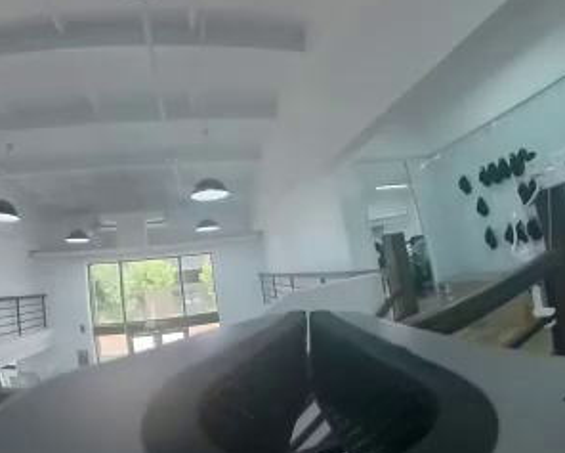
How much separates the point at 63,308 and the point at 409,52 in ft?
26.828

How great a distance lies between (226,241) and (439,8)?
19.568 feet

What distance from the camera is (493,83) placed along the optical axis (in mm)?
2431

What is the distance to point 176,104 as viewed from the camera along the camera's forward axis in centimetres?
382.1

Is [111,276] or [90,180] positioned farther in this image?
[111,276]

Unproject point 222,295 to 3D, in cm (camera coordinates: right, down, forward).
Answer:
(-132.8, 153.9, 642.7)

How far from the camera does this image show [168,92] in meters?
3.600

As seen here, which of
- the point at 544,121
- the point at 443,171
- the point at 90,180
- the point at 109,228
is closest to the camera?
the point at 544,121

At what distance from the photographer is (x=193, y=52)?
286.9 cm

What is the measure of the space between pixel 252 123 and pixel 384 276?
327.5 cm

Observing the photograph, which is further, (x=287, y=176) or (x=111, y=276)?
(x=111, y=276)

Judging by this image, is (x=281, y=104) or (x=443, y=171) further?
(x=281, y=104)

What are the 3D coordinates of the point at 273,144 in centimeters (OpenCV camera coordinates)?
(-15.3, -135.6, 463.8)

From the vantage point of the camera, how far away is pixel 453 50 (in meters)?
1.235

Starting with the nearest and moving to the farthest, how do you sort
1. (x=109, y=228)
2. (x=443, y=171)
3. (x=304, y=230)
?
(x=443, y=171) < (x=304, y=230) < (x=109, y=228)

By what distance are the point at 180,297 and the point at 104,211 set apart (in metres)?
2.544

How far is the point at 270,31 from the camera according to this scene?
2.767 meters

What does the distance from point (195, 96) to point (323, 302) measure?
331.9cm

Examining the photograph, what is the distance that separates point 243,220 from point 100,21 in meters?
4.763

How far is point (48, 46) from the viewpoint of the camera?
2150mm

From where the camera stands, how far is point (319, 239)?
4041mm

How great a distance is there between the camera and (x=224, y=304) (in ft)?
21.063

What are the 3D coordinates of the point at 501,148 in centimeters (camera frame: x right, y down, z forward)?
(249.3, -81.1, 268.3)
